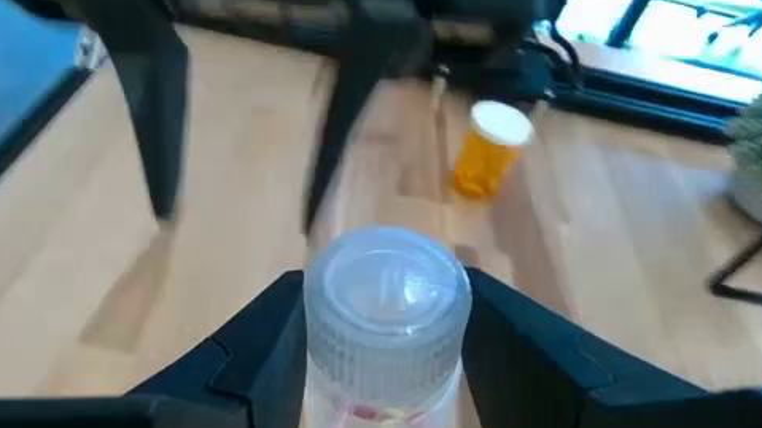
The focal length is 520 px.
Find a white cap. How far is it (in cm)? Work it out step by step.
Pixel: (385, 288)
Endpoints: (387, 228), (387, 408)
Size in pixels = 408 − 228 = 180 px
Physical size ≈ 3.6 cm
Distance from the camera = focal length × physical size / size in pixels = 520 × 3.6 / 180 = 10.4 cm
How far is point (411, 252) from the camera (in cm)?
10.4
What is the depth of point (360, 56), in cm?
17.5
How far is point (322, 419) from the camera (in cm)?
11.8
